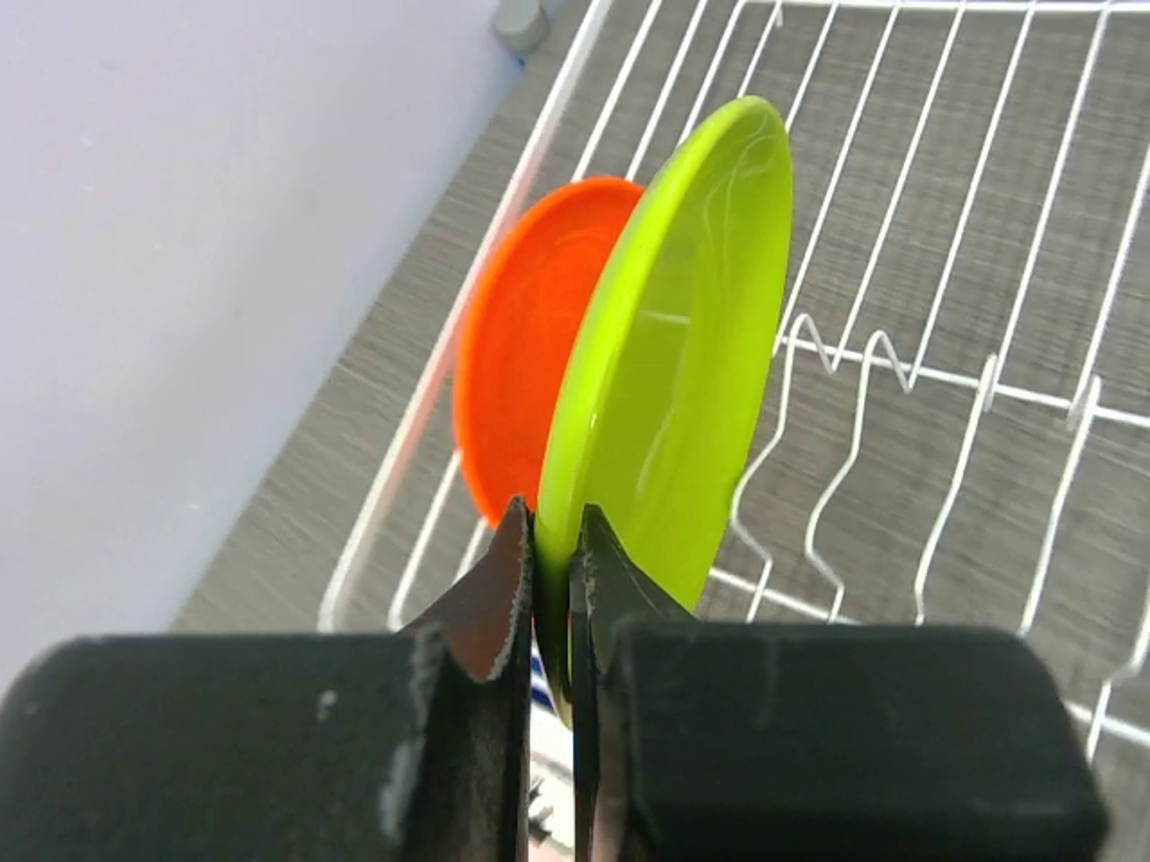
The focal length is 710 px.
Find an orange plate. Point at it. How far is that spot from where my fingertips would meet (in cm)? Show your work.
Where the fingertips would meet: at (560, 521), depth ≈ 14.9 cm
Orange plate: at (532, 291), depth ≈ 25.8 cm
Ahead = object depth - fingertip depth = 25.8 - 14.9 = 10.9 cm
Right of the fingertips ≈ -1.3 cm
Down from the fingertips ≈ -7.0 cm
Total distance = √(ahead² + right² + down²) = √(10.9² + (-1.3)² + (-7.0)²) = 13.0 cm
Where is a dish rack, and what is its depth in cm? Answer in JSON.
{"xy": [947, 467], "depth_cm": 29.6}
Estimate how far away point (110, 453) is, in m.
0.356
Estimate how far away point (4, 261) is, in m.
0.285
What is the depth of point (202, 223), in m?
0.345
